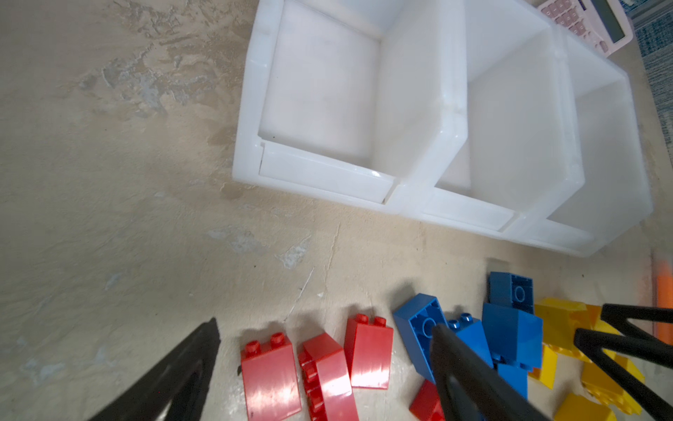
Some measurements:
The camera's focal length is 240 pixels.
Q1. From the camera's perspective, should a hand pushing the blue brick near (510,288) sideways toward the gripper start on its right or left side? Format: JSON
A1. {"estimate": "right"}

Q2. If the gripper moves right in the camera's view, relative to the blue brick near (510,288) is it heading away from it or toward it? Format: JSON
A2. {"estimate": "toward it"}

